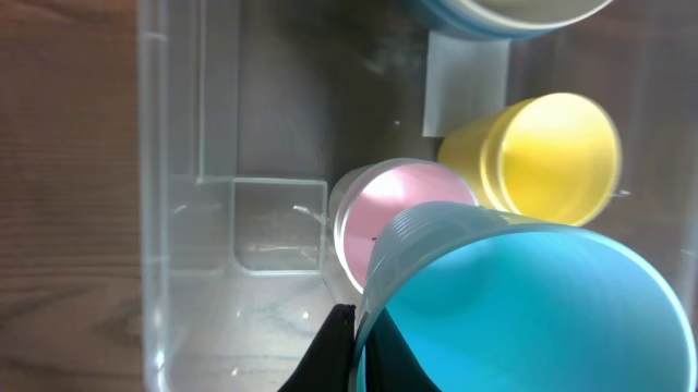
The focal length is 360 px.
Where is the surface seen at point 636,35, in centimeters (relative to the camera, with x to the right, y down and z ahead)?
(25.5, -14.5, 31.4)

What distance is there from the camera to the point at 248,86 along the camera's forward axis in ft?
0.83

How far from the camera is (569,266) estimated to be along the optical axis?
11.9cm

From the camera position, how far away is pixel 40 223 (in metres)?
0.24

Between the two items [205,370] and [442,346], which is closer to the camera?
[442,346]

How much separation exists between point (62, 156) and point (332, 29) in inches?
8.09

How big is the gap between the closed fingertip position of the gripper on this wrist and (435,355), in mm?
55

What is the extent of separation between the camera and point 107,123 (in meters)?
0.24

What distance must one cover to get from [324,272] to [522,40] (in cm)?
25.2

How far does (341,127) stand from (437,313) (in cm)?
16.6

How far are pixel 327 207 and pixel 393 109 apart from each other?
0.09 metres

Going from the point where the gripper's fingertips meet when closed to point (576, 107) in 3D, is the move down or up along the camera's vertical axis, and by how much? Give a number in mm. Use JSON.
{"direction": "up", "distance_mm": 85}

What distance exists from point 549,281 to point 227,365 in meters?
0.25

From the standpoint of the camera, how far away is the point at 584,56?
12.04 inches

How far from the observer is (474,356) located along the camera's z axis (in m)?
0.13

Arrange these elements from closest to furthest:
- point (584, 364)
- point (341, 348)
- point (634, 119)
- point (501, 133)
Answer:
1. point (341, 348)
2. point (584, 364)
3. point (501, 133)
4. point (634, 119)

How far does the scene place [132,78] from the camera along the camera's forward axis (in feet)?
0.78

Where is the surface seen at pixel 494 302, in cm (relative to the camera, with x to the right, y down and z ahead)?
(5.7, 4.2, 14.1)

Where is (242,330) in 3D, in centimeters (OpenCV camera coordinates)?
(-8.6, 10.6, 27.9)

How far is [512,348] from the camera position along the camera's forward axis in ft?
0.41

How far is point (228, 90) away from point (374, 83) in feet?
0.35

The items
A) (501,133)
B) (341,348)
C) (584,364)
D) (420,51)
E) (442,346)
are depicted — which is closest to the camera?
(341,348)

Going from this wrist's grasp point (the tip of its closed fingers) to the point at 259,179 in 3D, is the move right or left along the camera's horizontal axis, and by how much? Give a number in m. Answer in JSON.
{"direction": "left", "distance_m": 0.068}

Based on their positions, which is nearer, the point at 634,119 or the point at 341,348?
the point at 341,348

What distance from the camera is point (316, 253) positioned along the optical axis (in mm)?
282

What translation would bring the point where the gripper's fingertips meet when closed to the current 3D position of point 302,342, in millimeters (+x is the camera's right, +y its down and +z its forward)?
(-39, 86, 196)

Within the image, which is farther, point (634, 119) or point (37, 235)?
point (634, 119)
